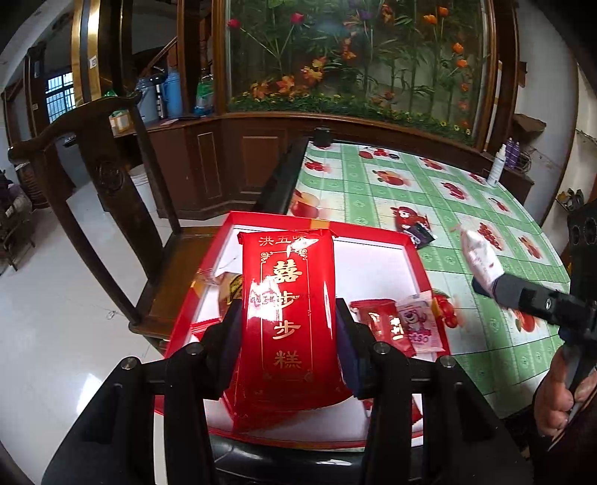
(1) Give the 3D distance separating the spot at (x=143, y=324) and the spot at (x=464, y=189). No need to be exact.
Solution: 96 cm
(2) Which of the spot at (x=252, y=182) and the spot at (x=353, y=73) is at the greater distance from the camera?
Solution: the spot at (x=252, y=182)
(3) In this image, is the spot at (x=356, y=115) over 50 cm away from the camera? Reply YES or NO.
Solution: YES
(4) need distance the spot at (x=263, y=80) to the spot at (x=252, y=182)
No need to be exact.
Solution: 71 cm
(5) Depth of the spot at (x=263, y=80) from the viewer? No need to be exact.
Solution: 114 cm
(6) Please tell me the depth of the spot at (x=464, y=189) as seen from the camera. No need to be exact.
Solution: 52 cm
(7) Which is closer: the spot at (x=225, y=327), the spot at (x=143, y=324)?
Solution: the spot at (x=225, y=327)
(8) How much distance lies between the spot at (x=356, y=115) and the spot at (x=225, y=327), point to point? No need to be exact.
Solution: 148 cm
